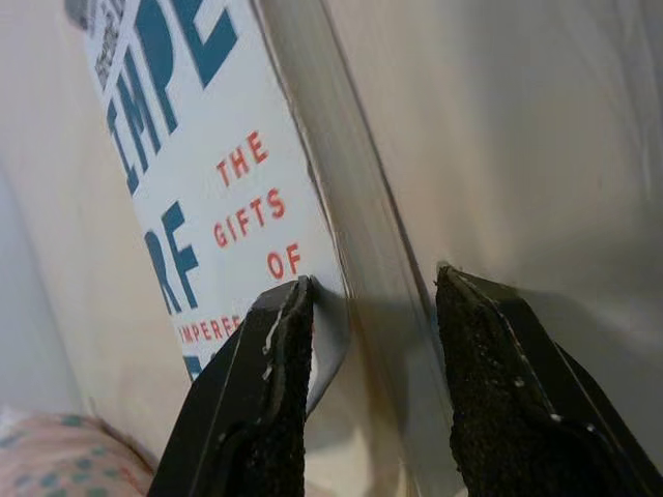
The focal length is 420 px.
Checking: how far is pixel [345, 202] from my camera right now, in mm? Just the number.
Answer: 101
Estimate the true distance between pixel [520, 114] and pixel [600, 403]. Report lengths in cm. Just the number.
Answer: 5.2
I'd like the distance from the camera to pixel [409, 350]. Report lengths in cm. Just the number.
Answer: 10.7
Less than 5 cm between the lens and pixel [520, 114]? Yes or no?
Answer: no
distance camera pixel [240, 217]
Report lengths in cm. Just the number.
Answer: 12.9
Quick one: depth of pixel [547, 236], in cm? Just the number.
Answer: 8.5
